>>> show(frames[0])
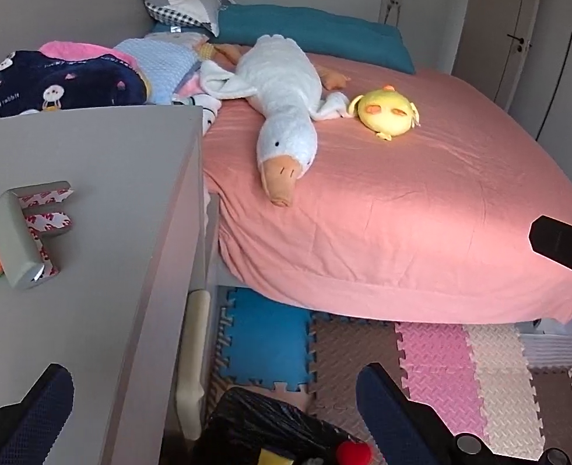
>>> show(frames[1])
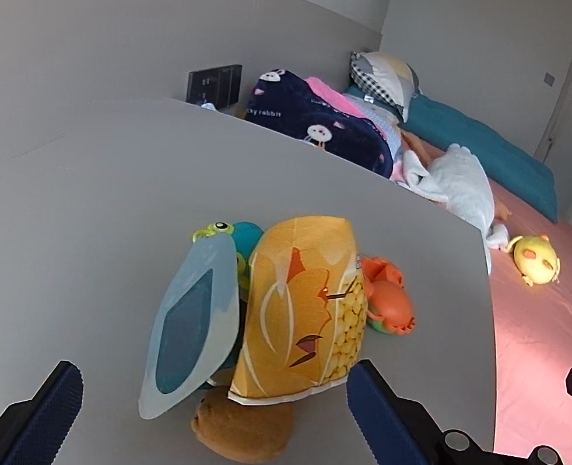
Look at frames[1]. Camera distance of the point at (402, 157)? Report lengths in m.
1.14
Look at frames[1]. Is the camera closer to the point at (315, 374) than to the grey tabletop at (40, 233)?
Yep.
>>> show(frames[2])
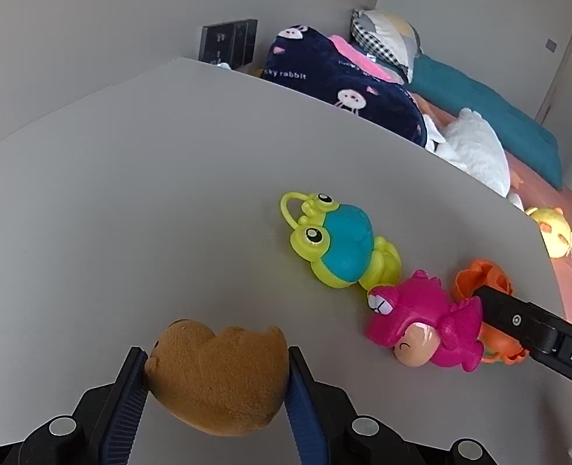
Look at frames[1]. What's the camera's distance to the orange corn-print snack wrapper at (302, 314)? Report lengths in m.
0.16
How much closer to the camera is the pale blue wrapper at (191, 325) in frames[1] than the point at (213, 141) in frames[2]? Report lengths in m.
0.13
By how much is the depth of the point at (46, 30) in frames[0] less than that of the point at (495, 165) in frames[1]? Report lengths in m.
1.02
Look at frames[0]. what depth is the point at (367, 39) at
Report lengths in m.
1.72
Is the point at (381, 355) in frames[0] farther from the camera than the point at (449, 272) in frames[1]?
Yep.
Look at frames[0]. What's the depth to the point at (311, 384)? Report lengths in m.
0.93
